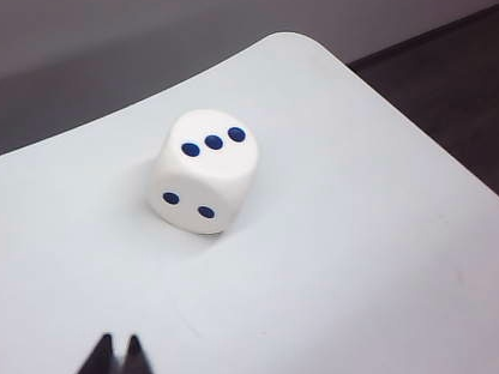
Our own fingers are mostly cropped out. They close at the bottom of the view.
Projected onto the approach axis, the distance from the fingertips to the dice at pixel x=205, y=170 comes to 30.7 centimetres.
Aligning the TCP with the dice at pixel x=205, y=170 requires a shift to the right.
